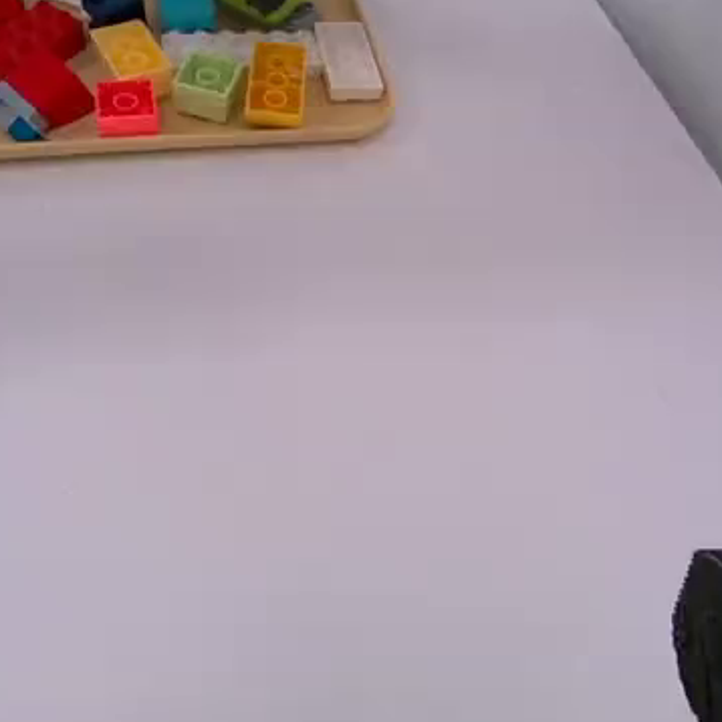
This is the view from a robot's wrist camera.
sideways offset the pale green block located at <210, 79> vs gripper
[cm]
5.4 centimetres left, approximately.
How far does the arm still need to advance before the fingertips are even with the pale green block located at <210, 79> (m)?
0.396 metres.
